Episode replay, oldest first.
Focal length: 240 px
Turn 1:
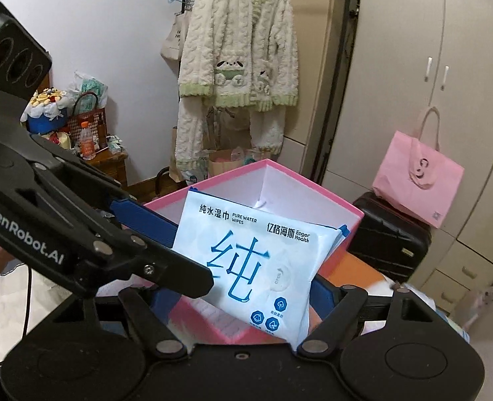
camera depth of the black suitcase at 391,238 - 787mm
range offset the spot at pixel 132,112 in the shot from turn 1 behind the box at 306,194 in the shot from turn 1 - 887mm
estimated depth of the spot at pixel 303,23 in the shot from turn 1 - 969mm
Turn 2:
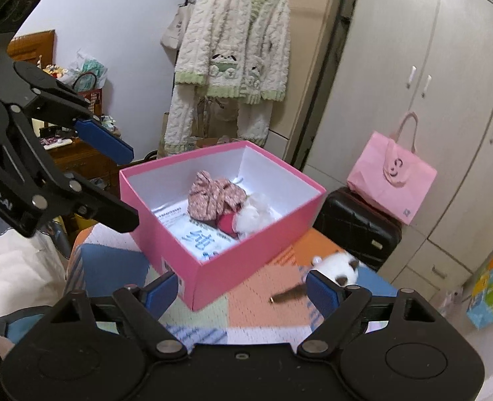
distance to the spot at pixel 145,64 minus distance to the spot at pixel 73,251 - 934mm
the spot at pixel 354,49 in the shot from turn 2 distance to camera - 852mm
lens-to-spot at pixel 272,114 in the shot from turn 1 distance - 1208mm
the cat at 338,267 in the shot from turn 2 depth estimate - 345mm
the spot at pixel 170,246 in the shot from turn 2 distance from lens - 268mm
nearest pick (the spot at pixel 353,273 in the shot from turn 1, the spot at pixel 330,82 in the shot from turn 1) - the spot at pixel 353,273 in the shot from turn 1
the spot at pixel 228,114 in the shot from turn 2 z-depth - 1463mm
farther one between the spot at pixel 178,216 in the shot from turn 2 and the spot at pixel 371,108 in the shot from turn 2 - the spot at pixel 371,108 in the shot from turn 2
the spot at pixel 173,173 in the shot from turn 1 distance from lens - 1576mm
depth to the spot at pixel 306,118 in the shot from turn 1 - 1203mm
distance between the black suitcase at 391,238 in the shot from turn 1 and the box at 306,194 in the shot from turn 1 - 580mm
